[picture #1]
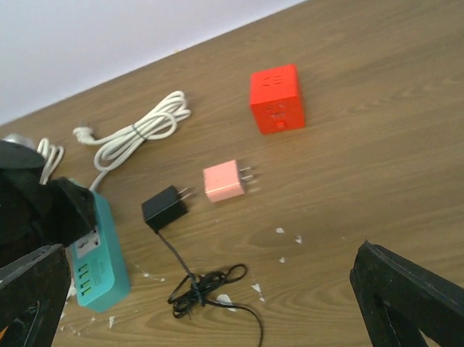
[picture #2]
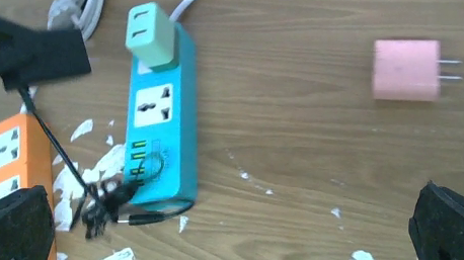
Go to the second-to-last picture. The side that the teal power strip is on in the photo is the left.
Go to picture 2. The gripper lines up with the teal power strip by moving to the left.
